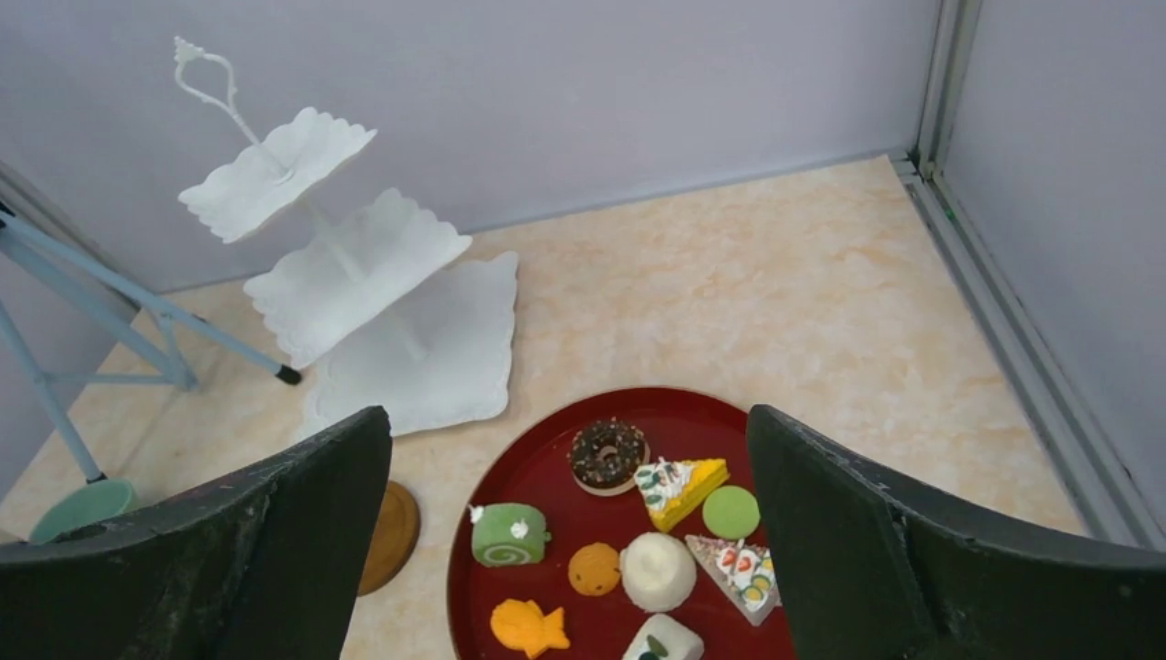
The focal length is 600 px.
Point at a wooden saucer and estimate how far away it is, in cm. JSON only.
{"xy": [399, 521], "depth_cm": 54.4}
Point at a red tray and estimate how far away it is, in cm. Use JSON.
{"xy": [693, 426], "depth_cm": 53.5}
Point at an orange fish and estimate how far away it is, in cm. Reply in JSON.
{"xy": [528, 631], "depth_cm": 44.2}
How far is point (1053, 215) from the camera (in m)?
0.505
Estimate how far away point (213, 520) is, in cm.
7.7
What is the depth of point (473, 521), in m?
0.485
